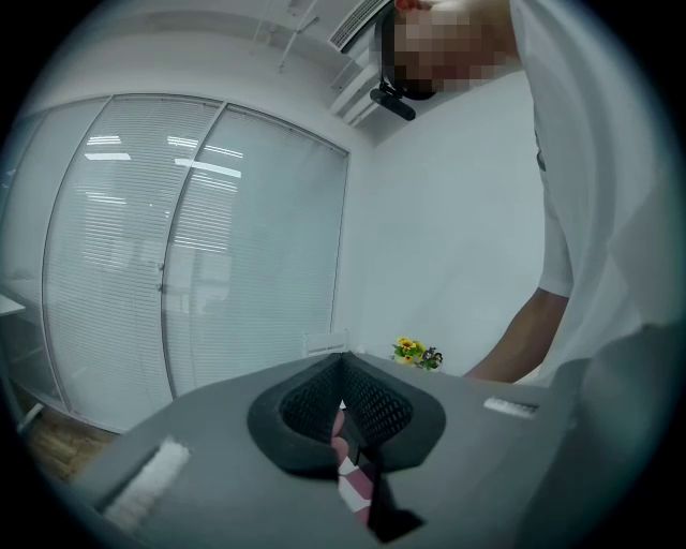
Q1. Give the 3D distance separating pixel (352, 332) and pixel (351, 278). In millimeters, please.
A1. 439 mm

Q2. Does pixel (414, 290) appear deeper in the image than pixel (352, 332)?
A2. no

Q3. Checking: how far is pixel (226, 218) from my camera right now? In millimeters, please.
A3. 751 mm

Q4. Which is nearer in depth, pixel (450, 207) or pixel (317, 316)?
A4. pixel (450, 207)

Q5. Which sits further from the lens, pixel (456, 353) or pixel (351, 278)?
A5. pixel (351, 278)

